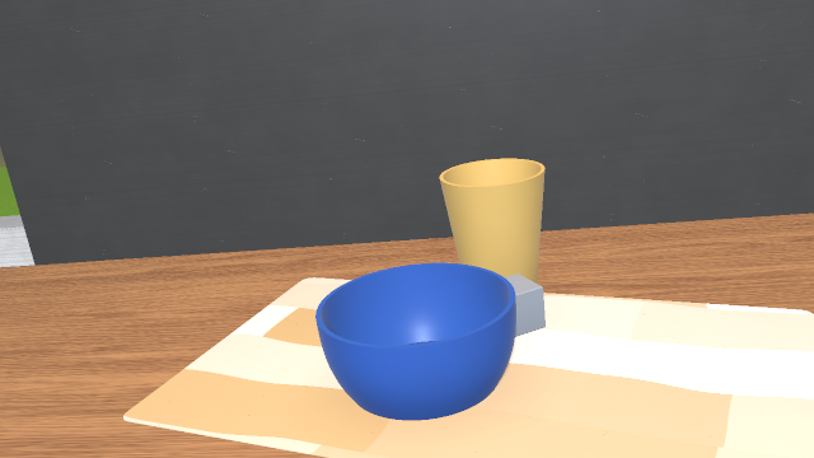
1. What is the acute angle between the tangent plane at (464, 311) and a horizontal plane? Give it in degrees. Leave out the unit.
75
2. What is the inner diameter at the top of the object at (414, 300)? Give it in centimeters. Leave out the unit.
13
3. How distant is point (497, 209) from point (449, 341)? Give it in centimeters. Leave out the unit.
17
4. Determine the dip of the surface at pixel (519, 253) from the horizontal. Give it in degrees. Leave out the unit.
83
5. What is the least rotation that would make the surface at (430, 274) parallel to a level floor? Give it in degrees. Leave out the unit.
89
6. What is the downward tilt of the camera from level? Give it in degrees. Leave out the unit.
18
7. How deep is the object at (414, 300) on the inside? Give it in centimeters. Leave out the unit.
6
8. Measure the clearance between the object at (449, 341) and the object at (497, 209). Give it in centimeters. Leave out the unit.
5
